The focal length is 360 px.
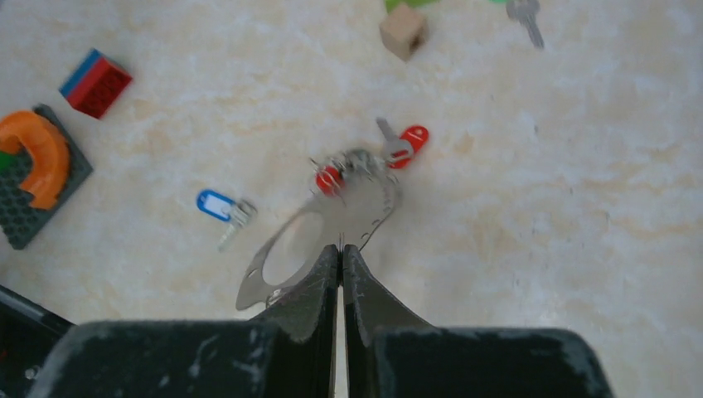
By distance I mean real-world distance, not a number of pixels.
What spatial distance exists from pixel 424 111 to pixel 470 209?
9.4 cm

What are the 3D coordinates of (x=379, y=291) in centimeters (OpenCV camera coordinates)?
(0.7, 2.4, 9.5)

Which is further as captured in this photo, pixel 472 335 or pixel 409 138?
pixel 409 138

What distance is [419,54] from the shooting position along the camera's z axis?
32.6 centimetres

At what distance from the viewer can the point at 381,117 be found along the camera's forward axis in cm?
32.4

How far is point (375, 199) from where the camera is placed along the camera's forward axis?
0.308 metres

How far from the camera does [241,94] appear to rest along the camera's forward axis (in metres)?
0.370

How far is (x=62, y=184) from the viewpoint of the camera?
39.3cm

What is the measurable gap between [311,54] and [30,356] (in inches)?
16.71

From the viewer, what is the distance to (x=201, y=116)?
1.243ft

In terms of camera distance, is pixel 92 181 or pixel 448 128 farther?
pixel 92 181

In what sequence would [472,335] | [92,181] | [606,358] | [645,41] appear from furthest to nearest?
[92,181] > [645,41] > [606,358] > [472,335]

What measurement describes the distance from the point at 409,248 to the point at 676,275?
7.27 inches

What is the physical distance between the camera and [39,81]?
1.503ft

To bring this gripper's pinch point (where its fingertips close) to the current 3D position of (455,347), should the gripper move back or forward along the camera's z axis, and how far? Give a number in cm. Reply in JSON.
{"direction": "back", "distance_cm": 11.7}

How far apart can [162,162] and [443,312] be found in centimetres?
31.9

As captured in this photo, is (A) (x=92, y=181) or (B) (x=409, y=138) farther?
(A) (x=92, y=181)

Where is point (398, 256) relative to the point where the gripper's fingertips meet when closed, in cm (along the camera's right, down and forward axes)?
(4.3, 2.5, 14.8)

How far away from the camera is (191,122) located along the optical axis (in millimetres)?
381

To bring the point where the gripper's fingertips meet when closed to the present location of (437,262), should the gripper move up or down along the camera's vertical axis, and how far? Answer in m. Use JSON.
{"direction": "down", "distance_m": 0.028}

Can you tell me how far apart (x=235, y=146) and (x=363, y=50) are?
158 mm

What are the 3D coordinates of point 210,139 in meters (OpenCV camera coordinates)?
(-0.145, -0.064, 0.370)

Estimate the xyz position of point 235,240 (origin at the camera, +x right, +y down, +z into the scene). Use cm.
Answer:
(-11.1, 3.7, 34.0)

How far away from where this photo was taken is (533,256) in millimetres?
271

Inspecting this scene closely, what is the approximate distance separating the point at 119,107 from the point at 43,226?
163 millimetres

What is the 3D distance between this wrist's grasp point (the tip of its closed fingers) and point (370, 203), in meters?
0.161

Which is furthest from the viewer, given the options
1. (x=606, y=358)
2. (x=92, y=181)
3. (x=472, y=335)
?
(x=92, y=181)
